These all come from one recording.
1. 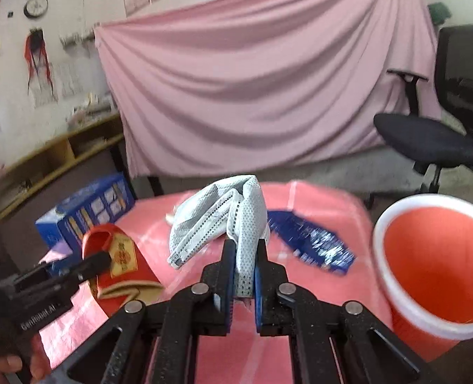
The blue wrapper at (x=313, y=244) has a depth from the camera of 7.7 inches.
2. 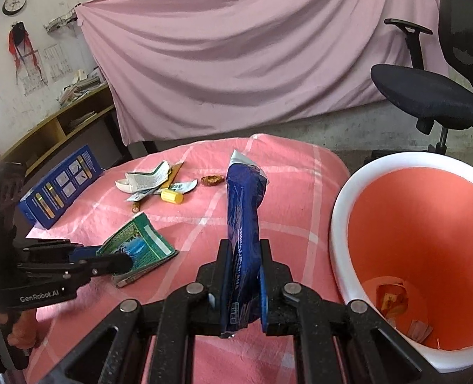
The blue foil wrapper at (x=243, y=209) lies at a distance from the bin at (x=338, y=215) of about 4.6 inches.
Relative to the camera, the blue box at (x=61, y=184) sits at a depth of 12.1 inches.
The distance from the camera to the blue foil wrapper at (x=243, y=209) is 4.7 inches.
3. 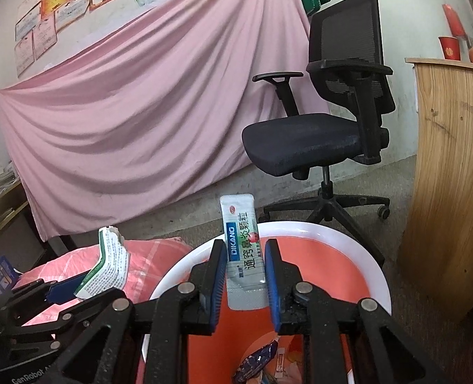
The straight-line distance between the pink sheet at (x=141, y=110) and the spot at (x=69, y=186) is 23.6 inches.
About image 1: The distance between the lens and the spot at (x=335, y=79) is 32.1 inches.
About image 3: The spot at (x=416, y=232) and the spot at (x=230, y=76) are 37.3 inches apart.
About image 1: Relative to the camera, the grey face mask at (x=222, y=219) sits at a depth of 5.3 inches.
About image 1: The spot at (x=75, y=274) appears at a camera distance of 4.9 inches.
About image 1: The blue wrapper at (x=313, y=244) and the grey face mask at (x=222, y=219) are 4.2 inches apart.
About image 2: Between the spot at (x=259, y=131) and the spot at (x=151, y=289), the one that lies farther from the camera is the spot at (x=259, y=131).
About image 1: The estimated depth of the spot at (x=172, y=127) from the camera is 43.3 inches.
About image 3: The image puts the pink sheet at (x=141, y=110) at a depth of 33.9 inches.
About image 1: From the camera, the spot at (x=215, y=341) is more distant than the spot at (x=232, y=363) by 0.8 inches.
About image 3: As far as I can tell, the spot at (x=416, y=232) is 19.3 inches from the camera.
